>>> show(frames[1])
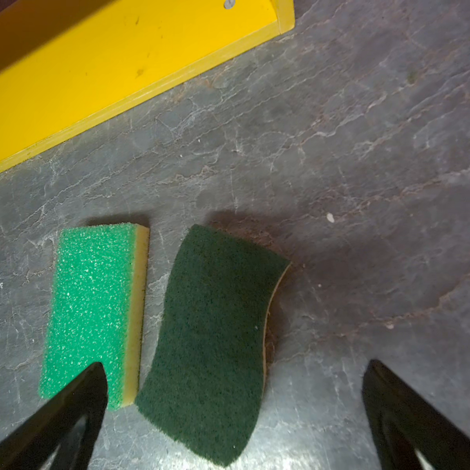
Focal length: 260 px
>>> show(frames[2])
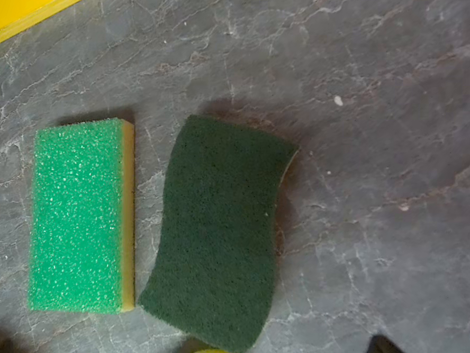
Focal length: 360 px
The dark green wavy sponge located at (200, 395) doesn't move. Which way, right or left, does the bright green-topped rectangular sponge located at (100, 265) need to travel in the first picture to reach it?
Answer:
right
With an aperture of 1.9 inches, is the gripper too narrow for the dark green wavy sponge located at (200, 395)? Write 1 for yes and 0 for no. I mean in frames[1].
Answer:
1
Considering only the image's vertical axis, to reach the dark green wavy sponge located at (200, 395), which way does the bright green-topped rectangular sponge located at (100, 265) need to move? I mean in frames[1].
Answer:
down
